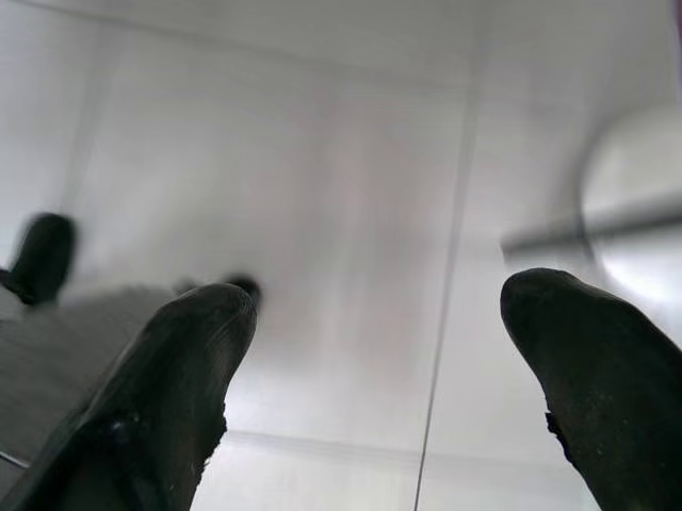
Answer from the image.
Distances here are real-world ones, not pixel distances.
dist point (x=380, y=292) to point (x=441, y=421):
8.2 inches
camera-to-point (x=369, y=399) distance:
24.2 inches
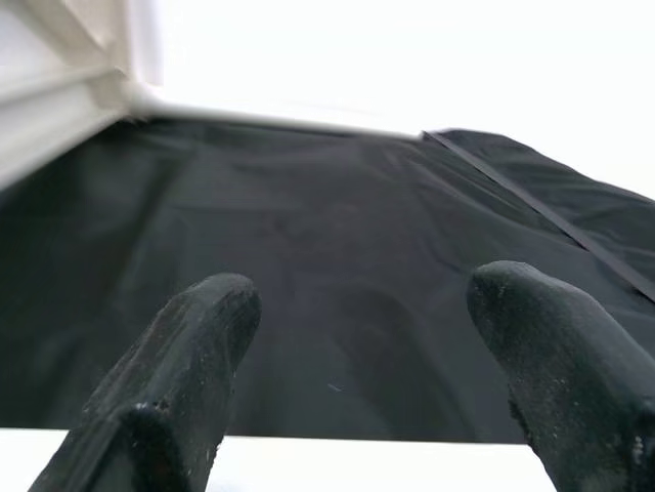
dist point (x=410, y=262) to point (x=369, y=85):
15.7 inches
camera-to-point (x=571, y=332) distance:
2.6 inches
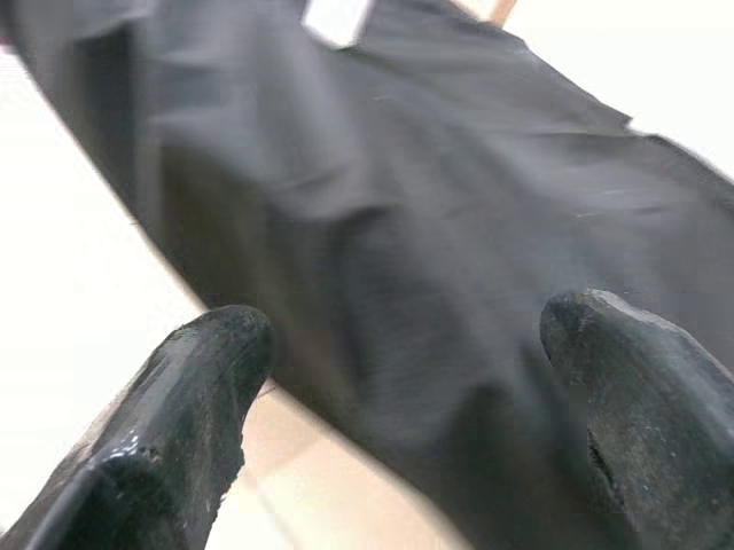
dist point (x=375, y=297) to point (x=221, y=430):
2.2 inches
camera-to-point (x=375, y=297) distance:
4.6 inches
